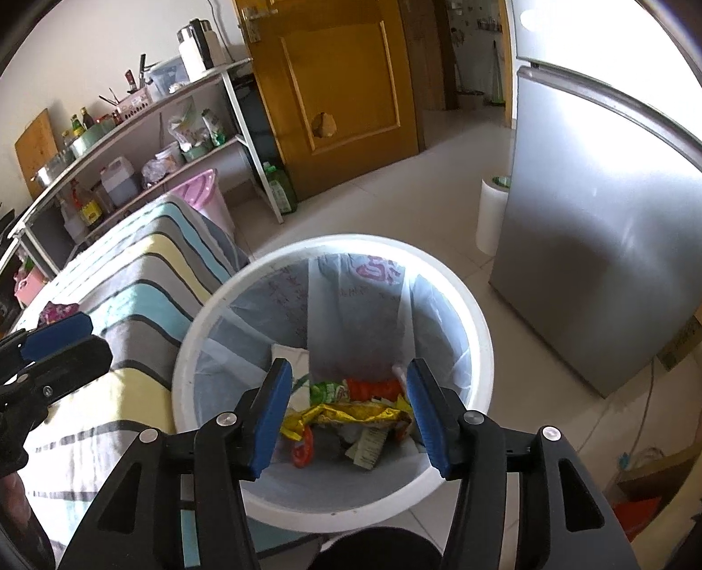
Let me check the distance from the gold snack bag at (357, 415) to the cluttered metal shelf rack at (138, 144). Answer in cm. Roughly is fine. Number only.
147
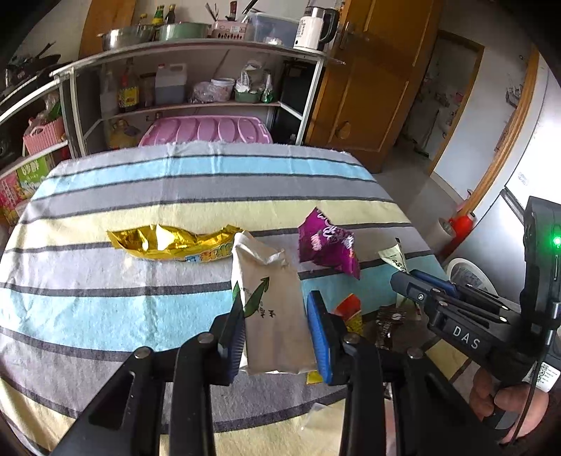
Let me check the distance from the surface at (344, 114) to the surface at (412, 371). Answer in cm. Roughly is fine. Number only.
129
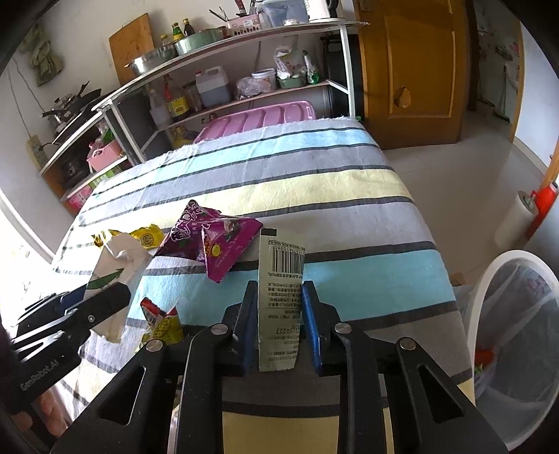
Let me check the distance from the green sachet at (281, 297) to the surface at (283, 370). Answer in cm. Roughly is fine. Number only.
4
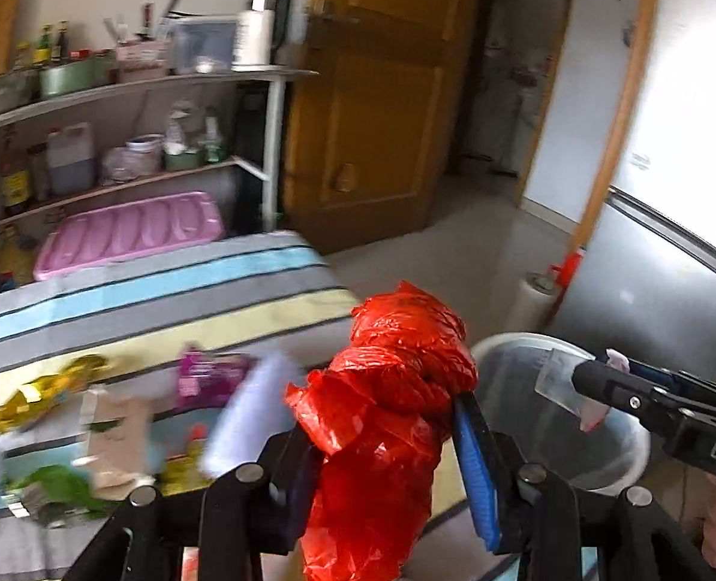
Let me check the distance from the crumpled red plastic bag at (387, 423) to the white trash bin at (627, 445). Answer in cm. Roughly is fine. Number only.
39
